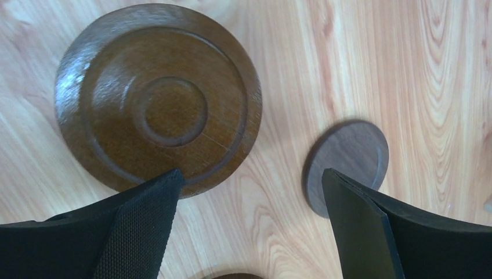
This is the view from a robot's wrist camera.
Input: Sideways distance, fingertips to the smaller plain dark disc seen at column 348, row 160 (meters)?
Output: 0.081 m right.
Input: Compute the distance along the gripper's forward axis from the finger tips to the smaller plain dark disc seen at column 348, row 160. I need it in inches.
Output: 1.6 in.
